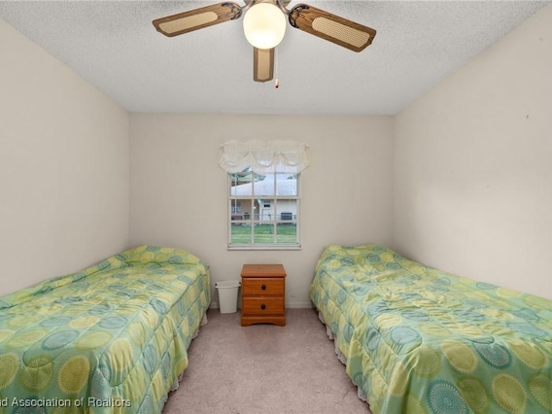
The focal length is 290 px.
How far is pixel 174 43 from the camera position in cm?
202

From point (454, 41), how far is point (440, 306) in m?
1.81

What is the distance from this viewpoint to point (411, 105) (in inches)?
131

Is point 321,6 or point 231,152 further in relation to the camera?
point 231,152

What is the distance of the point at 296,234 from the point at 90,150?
7.98 feet

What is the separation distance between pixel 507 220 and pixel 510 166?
365 mm

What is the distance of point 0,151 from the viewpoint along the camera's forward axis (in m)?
1.75

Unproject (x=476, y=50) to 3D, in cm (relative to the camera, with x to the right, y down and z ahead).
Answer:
(147, -115, 220)

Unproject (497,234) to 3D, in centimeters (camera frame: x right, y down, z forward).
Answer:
(159, 20, 216)

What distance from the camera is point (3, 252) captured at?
1778 millimetres

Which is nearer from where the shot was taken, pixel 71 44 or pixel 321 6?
pixel 321 6

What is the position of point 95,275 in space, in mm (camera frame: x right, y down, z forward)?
(-1639, 622, 2586)

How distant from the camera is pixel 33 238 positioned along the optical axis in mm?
2021

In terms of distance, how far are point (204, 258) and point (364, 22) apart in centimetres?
289

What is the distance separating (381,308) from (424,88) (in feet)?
7.23

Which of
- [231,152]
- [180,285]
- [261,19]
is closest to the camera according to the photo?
[261,19]

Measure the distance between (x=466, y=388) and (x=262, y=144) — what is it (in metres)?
2.95

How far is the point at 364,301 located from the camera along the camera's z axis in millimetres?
2167

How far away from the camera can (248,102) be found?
10.6ft

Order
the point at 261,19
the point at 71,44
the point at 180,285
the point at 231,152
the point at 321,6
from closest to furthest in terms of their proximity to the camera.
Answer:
the point at 261,19, the point at 321,6, the point at 71,44, the point at 180,285, the point at 231,152

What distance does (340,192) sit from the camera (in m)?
3.72

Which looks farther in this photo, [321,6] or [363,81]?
[363,81]

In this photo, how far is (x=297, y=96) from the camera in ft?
10.0
